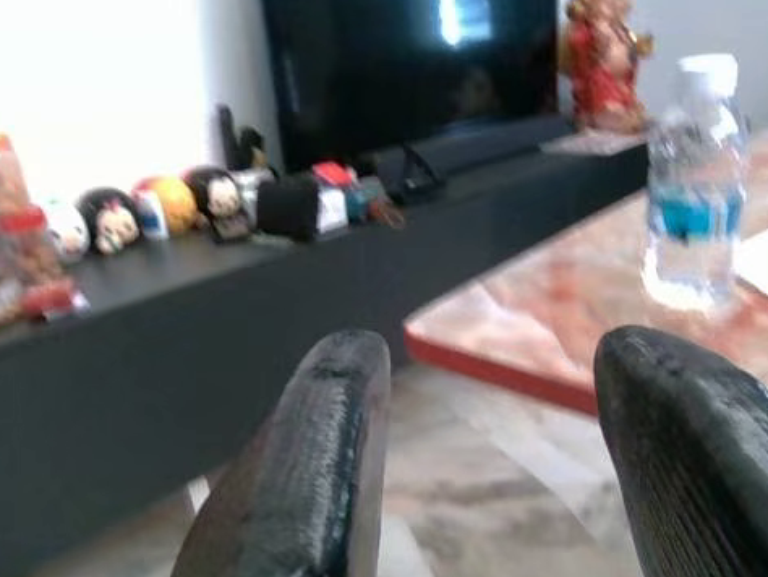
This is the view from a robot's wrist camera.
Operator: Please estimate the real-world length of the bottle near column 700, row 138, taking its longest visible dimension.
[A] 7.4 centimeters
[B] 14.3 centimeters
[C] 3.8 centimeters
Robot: B
